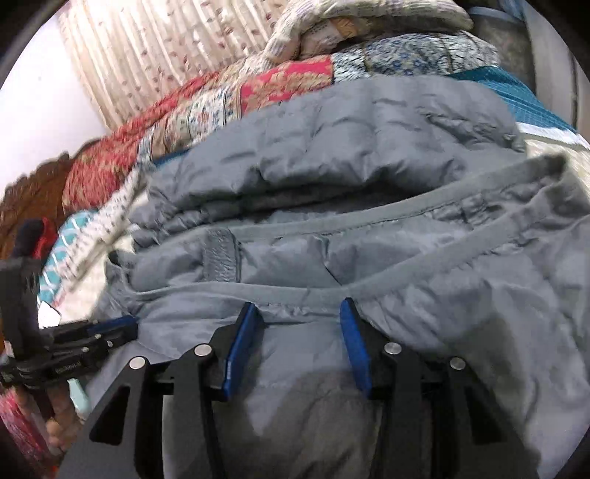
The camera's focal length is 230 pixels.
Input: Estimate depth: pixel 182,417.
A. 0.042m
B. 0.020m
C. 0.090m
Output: A. 0.042m
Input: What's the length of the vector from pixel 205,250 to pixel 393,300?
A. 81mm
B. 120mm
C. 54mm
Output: B. 120mm
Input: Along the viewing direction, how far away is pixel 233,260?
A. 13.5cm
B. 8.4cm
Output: A. 13.5cm
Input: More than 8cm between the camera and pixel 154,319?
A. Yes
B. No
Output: A. Yes
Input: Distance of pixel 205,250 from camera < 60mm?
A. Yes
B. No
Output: B. No
